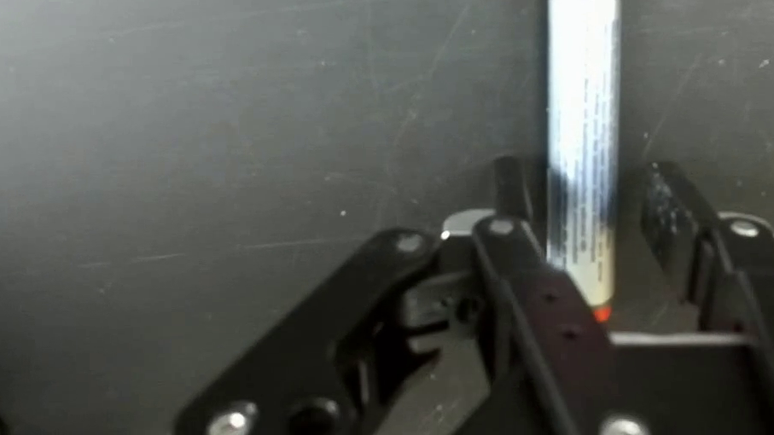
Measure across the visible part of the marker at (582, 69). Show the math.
Physical span ≈ 1.8 cm
Endpoints: (547, 69), (619, 70)
Span in the image = √((619 − 547)² + (70 − 69)²) = 72 px
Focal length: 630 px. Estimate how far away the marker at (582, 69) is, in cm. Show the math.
Depth = focal length × physical span / span in the image = 630 × 1.8 / 72 = 15.8 cm
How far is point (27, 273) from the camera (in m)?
0.181
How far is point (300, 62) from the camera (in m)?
0.167
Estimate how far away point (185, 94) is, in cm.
16.9
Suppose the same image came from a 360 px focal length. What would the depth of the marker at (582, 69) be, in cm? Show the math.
Depth = focal length × physical span / span in the image = 360 × 1.8 / 72 = 9.0 cm
